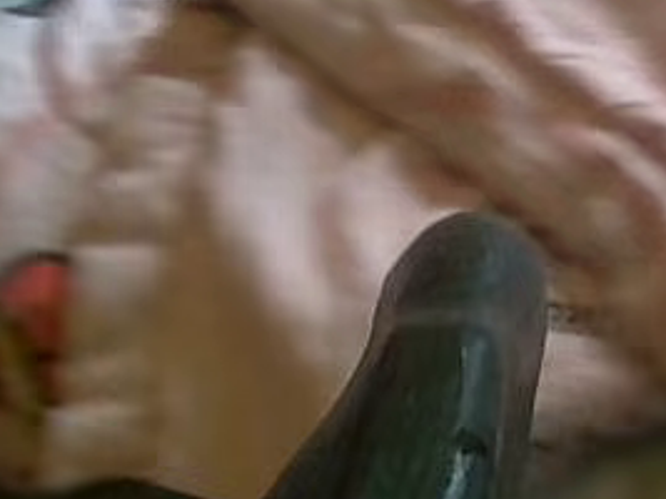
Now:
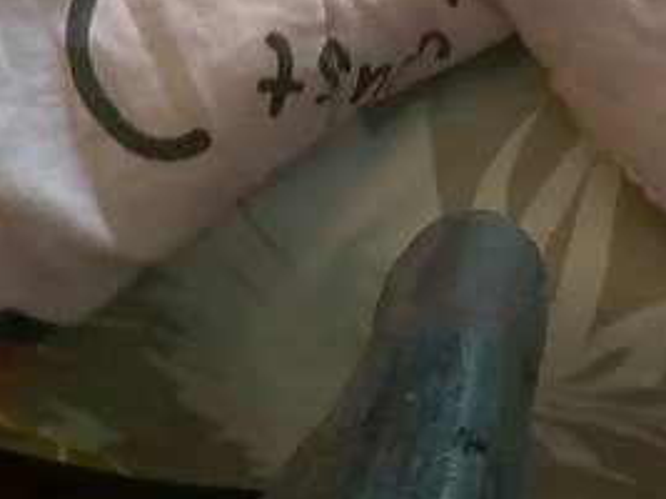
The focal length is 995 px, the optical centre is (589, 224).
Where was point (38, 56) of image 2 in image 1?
hidden
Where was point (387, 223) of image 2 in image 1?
out of view
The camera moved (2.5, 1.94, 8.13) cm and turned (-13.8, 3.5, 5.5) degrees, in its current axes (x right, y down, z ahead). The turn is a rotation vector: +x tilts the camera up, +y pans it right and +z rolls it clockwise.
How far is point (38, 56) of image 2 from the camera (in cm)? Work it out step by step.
Same point in image 1: hidden, so can't triangulate
Estimated depth ≈ 15.6 cm
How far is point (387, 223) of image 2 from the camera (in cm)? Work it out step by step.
Same point in image 1: out of view, so can't triangulate
Estimated depth ≈ 18.6 cm
